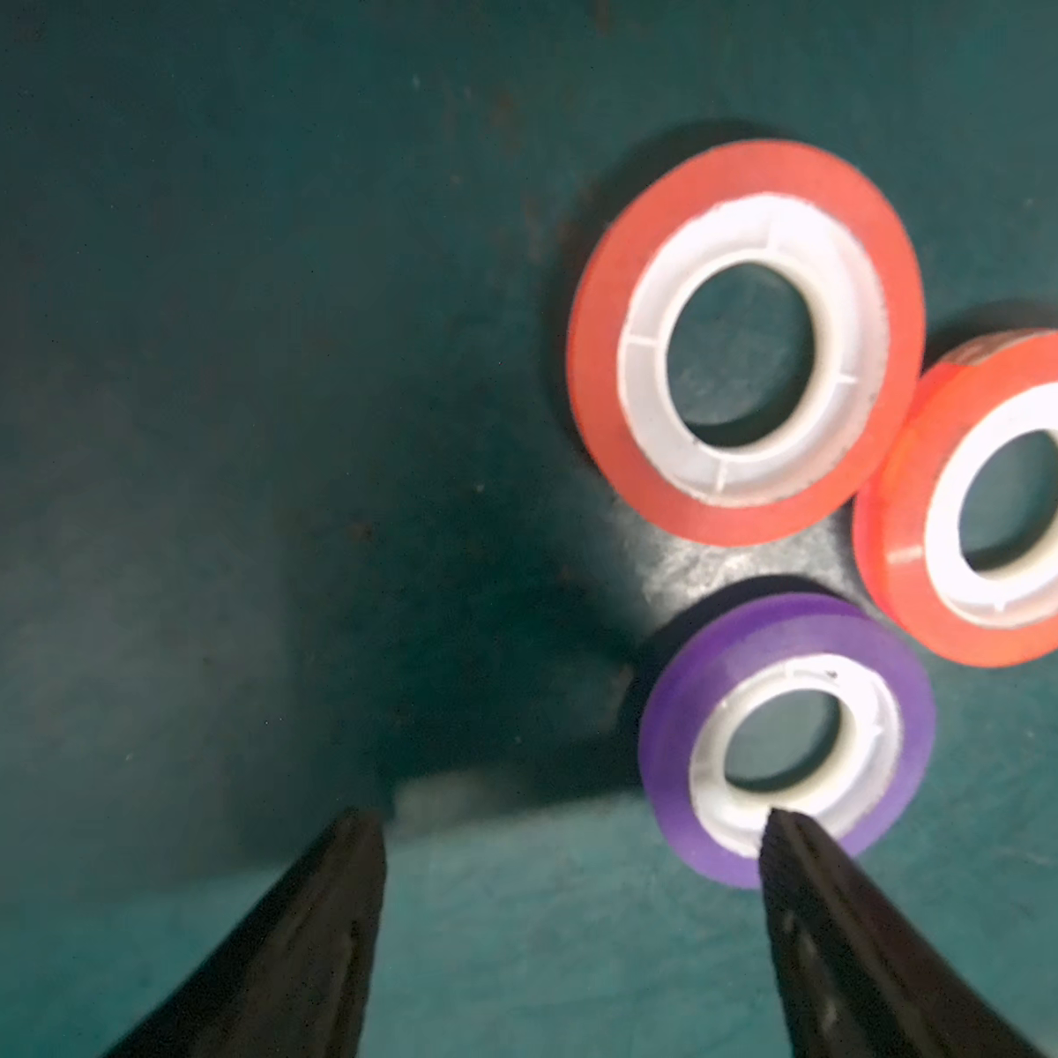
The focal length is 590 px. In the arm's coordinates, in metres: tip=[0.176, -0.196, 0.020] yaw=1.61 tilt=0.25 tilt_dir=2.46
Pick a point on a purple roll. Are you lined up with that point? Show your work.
Purple roll: at (680, 712)
Going straight down, the gripper lands at: (566, 801)
Gap right in the picture ≈ 0.018 m
Gap up in the picture ≈ 0.019 m
Picture right, in the arm's axes = (cos(yaw), sin(yaw)) = (cos(1.61), sin(1.61)) = (-0.039, 0.999)
Picture up, in the arm's axes = (-sin(yaw), cos(yaw)) = (-0.999, -0.039)
Move = gap right × picture right + gap up × picture up = 0.018 × (-0.039, 0.999) + 0.019 × (-0.999, -0.039) = (-0.020, 0.017) m
Goal = tip + move = (0.176, -0.196) + (-0.020, 0.017) = (0.156, -0.179) m
Distance to move = √((-0.020)² + 0.017²) = 0.026 m
Lined up (within 0.02 m)? 0.026 ≥ 0.02, so no
